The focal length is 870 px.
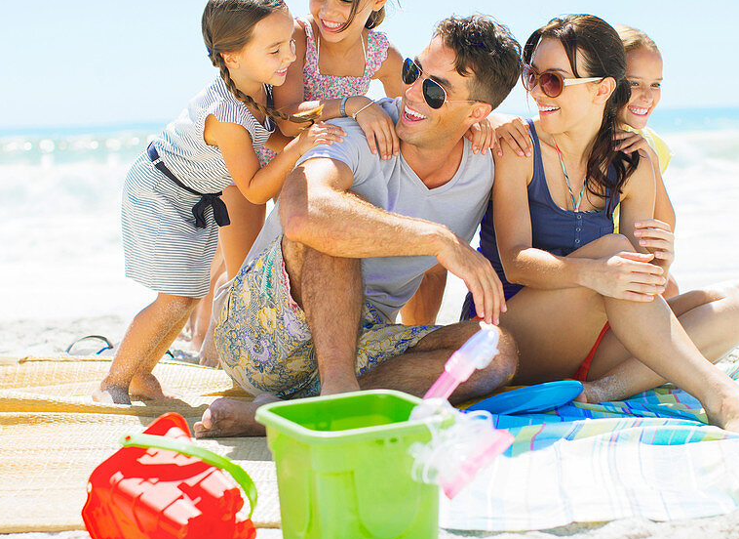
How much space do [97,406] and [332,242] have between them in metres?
1.15

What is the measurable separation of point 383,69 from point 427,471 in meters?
2.52

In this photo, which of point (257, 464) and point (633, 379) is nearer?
point (257, 464)

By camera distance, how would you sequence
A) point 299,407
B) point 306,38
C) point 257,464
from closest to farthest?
point 299,407 → point 257,464 → point 306,38

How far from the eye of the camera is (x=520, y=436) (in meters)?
2.62

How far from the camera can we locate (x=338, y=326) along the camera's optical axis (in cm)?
280

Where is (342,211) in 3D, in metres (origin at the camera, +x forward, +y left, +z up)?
(2.74, 0.09, 0.18)

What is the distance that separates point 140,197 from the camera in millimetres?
3556

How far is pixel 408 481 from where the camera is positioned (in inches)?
68.1

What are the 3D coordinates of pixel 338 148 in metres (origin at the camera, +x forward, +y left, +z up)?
(3.02, 0.11, 0.42)

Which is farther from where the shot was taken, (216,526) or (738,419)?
(738,419)

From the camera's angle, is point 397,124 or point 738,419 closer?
point 738,419

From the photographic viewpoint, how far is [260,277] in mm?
3028

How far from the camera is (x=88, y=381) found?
3716 millimetres

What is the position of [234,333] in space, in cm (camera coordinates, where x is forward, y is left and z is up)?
(315, 49, -23)

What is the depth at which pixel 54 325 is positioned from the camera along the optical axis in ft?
18.1

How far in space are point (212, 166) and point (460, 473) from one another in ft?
6.54

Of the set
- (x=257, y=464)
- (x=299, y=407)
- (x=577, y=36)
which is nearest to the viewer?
(x=299, y=407)

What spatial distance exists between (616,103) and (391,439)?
6.64 feet

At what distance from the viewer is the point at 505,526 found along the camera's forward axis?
2.10 m

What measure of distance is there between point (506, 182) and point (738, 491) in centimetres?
138

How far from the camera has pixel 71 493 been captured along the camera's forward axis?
2388 mm

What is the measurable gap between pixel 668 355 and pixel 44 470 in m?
1.97
